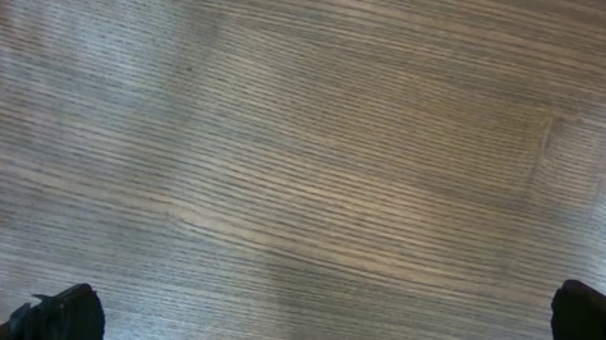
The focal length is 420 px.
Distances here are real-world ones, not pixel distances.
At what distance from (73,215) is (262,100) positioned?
10.3 centimetres

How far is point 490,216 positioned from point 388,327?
0.074 metres

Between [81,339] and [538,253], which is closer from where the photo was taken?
[81,339]

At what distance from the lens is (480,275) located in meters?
0.200

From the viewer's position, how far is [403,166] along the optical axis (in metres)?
0.196

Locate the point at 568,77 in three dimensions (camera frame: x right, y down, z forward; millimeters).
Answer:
(130, -45, 190)

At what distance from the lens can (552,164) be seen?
19.4 cm

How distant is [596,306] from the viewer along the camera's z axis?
0.076 meters

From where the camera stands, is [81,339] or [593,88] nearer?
[81,339]

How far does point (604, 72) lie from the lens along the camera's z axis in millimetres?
190

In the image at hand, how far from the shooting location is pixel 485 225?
197mm

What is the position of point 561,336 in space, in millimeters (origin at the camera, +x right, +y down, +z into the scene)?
(57, 37, 88)

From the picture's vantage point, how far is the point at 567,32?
0.188 meters

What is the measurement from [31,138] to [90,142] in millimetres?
26

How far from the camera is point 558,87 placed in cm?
19.1

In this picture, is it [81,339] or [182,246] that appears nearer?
[81,339]

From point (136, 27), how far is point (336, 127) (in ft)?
0.334

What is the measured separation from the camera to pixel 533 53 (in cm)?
19.0

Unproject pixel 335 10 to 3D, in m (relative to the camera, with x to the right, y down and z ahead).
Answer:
(0.015, -0.074, 0.190)

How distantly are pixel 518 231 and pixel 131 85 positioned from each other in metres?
0.197

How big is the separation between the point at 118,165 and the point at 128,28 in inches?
2.46
